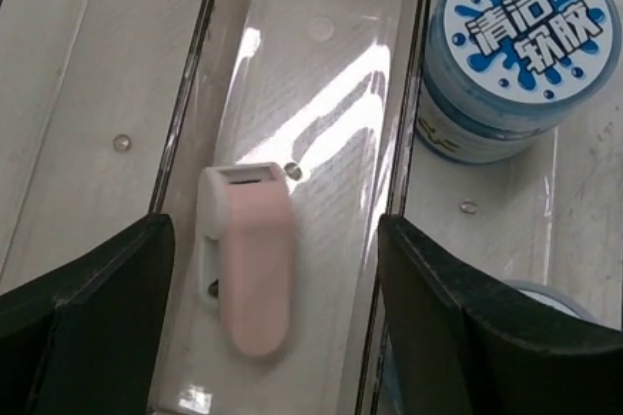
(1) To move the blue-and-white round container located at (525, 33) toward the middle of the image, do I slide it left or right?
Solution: left
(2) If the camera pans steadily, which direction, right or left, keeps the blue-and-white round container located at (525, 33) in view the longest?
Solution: right
